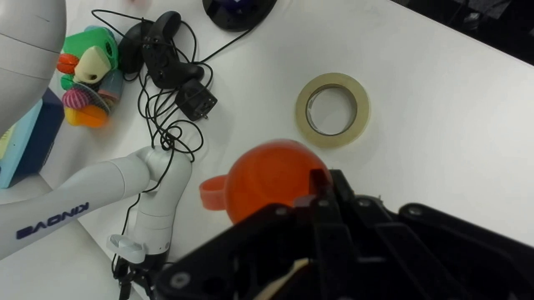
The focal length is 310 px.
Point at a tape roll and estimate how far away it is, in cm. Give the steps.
Location: (331, 80)
Opposite edges: (295, 110), (369, 110)
Span in the image = 369 - 295 = 74 px
True span ≈ 11.3 cm
Distance = focal length · true span / span in the image = 310 · 11.3 / 74 = 47.3 cm
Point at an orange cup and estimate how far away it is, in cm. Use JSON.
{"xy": [265, 180], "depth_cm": 17.3}
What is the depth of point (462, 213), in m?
0.423
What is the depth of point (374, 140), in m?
0.468
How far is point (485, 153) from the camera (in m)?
0.410
